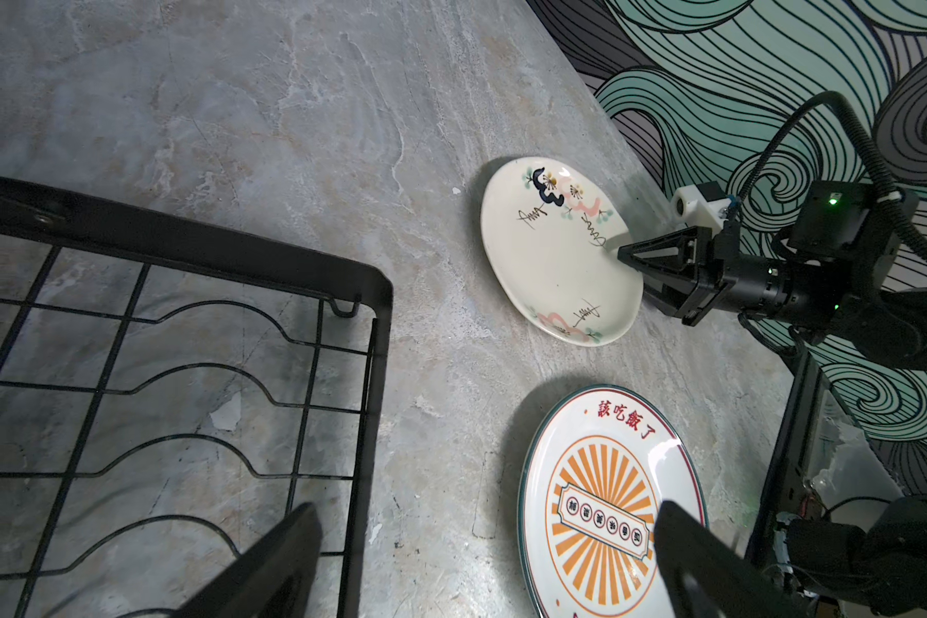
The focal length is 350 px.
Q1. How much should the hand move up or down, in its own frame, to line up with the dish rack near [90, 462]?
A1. down: 4.9 cm

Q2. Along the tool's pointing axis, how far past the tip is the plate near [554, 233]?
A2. 30.7 cm

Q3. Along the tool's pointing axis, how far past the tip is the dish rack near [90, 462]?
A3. 5.9 cm

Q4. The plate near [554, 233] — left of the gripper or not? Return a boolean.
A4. false

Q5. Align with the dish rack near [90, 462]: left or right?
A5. left

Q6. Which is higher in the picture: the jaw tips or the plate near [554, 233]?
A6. the plate near [554, 233]

